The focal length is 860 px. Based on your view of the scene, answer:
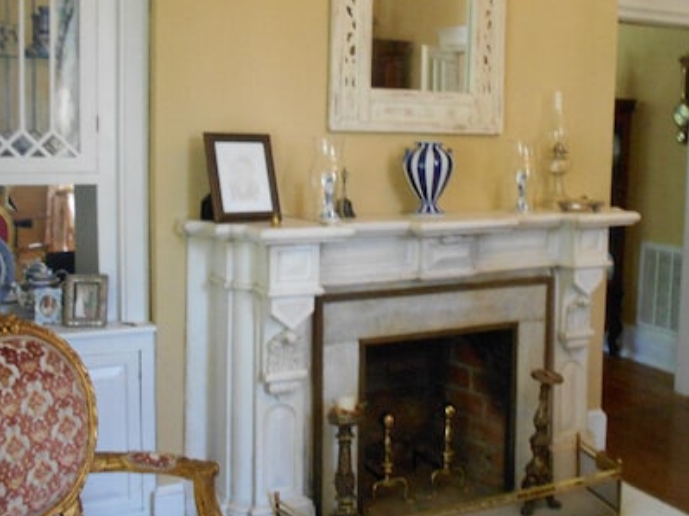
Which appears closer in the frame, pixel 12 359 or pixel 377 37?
pixel 12 359

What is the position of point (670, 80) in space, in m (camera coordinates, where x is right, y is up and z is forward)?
(2.03, 1.10, 5.26)

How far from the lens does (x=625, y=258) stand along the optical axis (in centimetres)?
560

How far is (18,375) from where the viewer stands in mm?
2080

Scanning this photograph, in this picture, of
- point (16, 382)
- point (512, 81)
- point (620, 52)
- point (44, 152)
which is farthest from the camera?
point (620, 52)

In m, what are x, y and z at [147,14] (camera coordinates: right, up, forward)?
(-0.67, 0.83, 2.95)

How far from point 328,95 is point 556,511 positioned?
178 cm

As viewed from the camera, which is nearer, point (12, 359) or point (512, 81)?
point (12, 359)

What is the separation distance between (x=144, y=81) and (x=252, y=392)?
112 cm

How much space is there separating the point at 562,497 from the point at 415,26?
1.91m

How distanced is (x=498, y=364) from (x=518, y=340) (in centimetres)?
15

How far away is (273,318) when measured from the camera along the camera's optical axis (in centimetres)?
284

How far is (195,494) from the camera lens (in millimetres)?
2264

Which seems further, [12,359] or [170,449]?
[170,449]

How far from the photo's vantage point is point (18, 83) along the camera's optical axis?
2.87 m

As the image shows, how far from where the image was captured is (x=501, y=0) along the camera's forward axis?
3.38m

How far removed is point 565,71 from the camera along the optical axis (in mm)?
3580

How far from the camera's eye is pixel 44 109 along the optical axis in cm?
291

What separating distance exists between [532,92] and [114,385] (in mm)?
1992

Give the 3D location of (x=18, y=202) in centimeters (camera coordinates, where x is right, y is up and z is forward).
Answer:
(-112, 19, 302)

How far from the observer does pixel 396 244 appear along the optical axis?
10.1ft

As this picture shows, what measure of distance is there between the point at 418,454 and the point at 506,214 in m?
1.10

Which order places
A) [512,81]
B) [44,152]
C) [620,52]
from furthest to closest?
[620,52]
[512,81]
[44,152]
